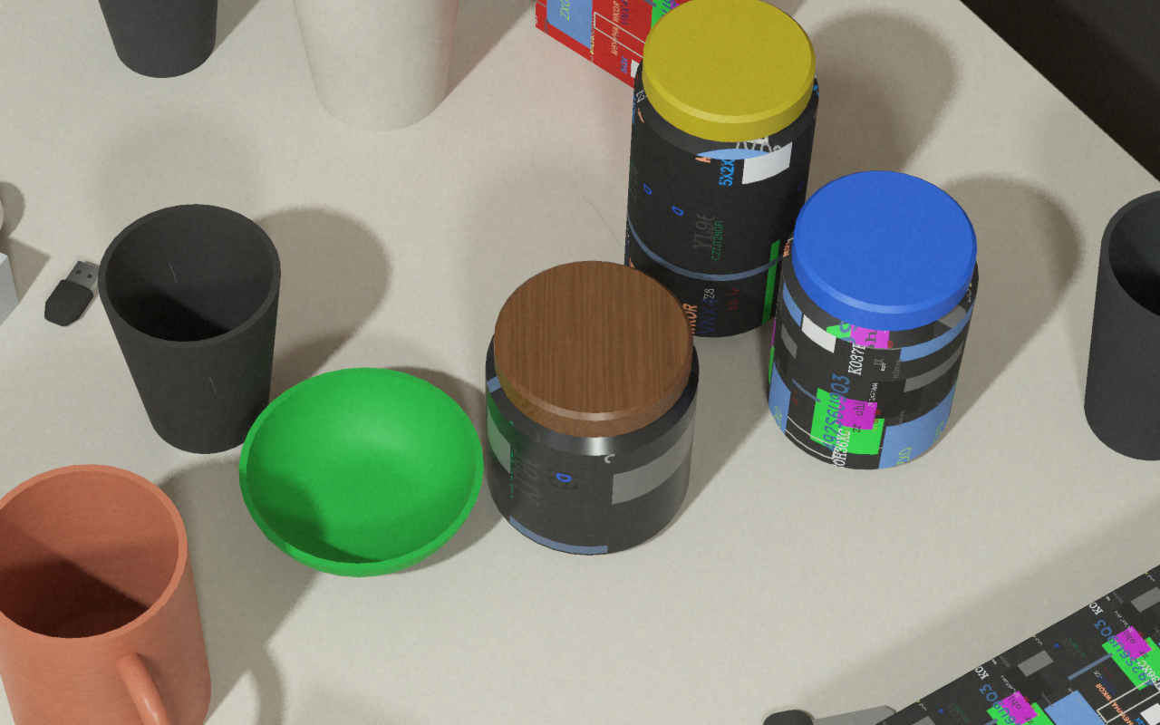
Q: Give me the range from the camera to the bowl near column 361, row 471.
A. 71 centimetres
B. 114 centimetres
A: B
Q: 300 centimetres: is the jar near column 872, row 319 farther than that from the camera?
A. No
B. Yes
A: A
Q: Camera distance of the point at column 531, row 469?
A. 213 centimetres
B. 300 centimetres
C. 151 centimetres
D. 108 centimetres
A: D
